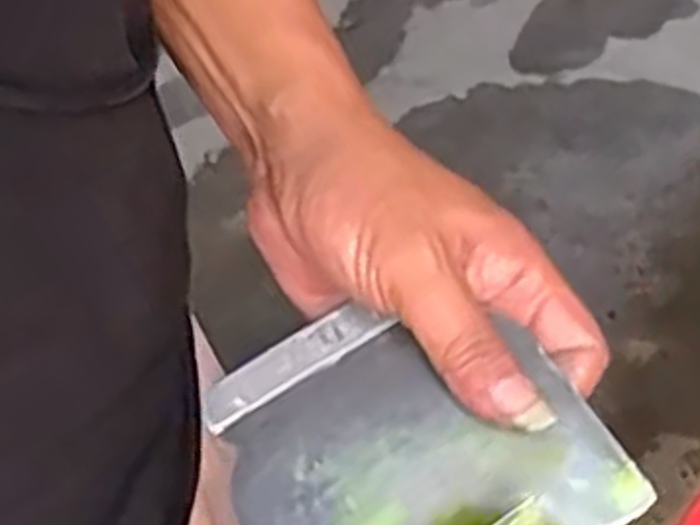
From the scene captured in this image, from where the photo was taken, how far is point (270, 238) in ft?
1.353

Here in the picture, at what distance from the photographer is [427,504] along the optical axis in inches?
14.43

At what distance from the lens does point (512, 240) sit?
0.385 metres

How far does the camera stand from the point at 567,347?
0.387 m

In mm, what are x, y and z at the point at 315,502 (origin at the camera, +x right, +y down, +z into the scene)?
(-11, 80, 372)

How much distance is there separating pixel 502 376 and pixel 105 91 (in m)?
0.154

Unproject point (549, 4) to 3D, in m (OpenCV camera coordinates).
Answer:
(0.389, -0.498, 2.194)

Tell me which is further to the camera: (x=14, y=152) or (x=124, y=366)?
(x=124, y=366)

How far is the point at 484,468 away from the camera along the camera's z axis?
36.8 cm

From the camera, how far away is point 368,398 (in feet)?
1.269

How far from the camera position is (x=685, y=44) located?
210.5cm

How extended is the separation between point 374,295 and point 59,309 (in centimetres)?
9.7

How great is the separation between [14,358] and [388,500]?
0.123 metres

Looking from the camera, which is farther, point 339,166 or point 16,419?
point 339,166

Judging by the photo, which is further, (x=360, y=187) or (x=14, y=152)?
(x=360, y=187)

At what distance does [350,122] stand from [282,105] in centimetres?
2.4

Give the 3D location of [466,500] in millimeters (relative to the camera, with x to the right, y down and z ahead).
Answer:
(38, 79, 364)

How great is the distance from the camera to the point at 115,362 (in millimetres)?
372

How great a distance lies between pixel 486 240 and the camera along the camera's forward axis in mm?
381

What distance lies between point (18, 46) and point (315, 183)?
99 mm

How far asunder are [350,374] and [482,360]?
0.162 ft
